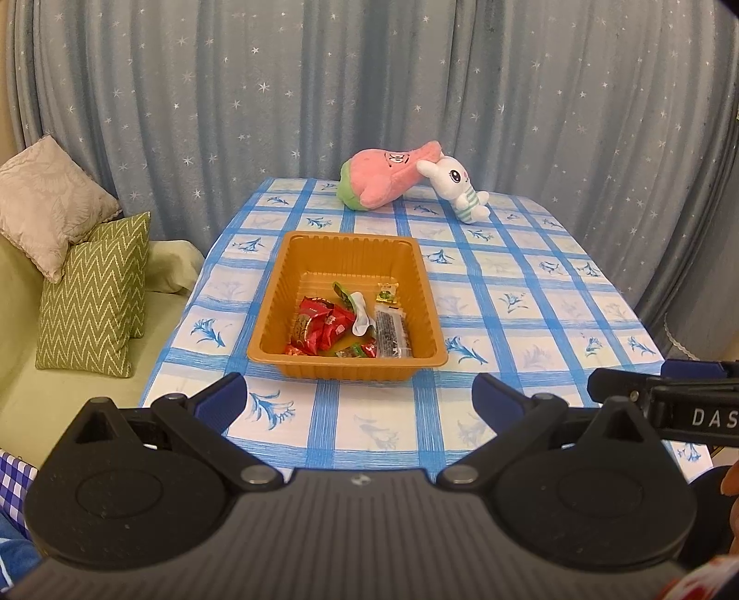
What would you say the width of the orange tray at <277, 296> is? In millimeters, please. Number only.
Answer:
216
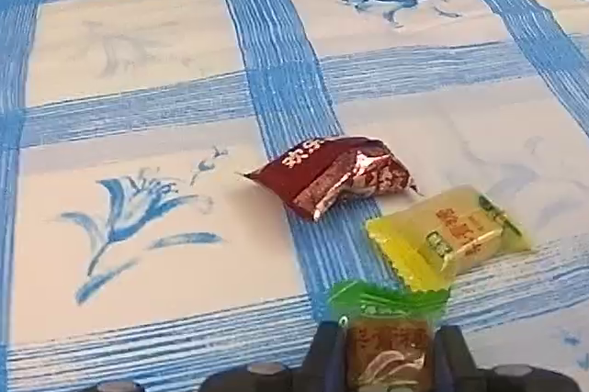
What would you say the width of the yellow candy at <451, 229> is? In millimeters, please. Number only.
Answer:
25
